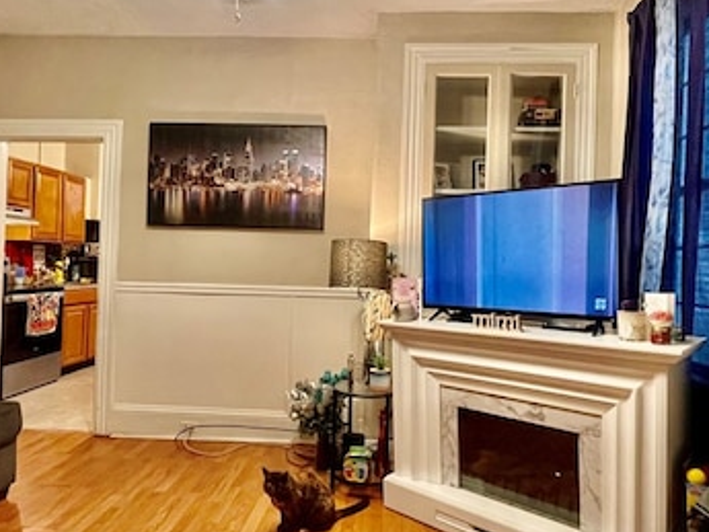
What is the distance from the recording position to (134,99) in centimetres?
373

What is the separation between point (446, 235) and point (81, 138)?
8.52 feet

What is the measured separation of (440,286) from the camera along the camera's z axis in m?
2.69

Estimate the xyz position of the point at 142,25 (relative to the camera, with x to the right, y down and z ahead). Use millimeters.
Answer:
(-1341, -1532, 3565)

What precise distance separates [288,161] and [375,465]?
194 centimetres

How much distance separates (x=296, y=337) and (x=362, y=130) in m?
1.41

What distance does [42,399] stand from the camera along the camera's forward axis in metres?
4.66

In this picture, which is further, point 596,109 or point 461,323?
point 596,109

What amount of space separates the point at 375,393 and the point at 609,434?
3.79 feet

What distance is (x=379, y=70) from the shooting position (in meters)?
3.28

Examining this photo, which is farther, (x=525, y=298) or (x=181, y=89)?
(x=181, y=89)

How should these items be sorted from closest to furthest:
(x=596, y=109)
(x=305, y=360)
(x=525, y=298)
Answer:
(x=525, y=298), (x=596, y=109), (x=305, y=360)

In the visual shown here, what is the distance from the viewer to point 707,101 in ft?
6.57

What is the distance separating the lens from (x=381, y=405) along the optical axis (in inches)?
120

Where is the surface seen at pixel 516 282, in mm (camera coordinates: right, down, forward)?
(694, 68, 2357)

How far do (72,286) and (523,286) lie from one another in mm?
4959

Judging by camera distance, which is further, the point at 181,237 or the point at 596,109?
the point at 181,237

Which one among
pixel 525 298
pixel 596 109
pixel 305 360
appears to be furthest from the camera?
pixel 305 360

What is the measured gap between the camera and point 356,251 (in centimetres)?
299

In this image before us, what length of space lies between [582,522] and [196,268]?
8.78 ft

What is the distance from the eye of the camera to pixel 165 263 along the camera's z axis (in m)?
3.74

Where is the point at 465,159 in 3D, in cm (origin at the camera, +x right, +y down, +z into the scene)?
(64, -61, 317)

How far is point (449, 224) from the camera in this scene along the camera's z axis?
105 inches
